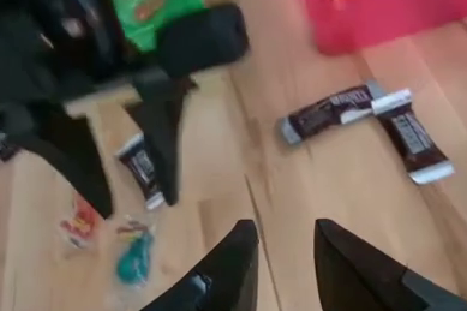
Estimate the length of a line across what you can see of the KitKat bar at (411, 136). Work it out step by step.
True span ~ 7.3 cm
Opposite edges: (391, 101), (436, 180)
Span in the image = sqrt((436 - 391)**2 + (180 - 101)**2) = 91 px
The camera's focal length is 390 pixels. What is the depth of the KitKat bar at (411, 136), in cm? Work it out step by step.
Distance from the camera = focal length * true span / span in the image = 390 * 7.3 / 91 = 31.3 cm
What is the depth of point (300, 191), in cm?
30.3
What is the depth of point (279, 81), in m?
0.359
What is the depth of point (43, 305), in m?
0.306
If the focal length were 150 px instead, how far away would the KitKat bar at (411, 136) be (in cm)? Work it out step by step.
Distance from the camera = focal length * true span / span in the image = 150 * 7.3 / 91 = 12.0 cm
